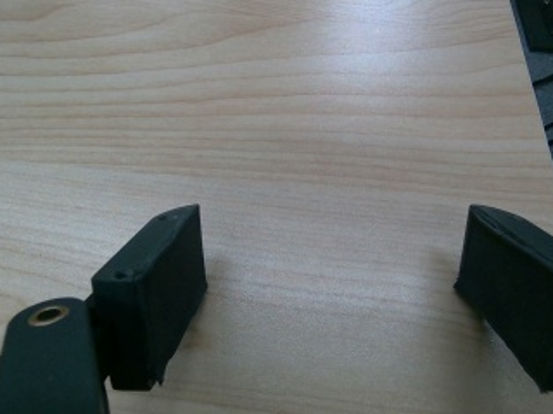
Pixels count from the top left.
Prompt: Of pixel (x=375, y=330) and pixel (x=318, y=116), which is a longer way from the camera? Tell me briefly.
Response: Comparing how far pixel (x=375, y=330) and pixel (x=318, y=116) are from the camera, the farther is pixel (x=318, y=116).

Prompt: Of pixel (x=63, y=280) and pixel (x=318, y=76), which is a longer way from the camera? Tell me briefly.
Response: Comparing how far pixel (x=63, y=280) and pixel (x=318, y=76) are from the camera, the farther is pixel (x=318, y=76).

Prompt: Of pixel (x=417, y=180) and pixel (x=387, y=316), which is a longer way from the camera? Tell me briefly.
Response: Comparing how far pixel (x=417, y=180) and pixel (x=387, y=316) are from the camera, the farther is pixel (x=417, y=180).

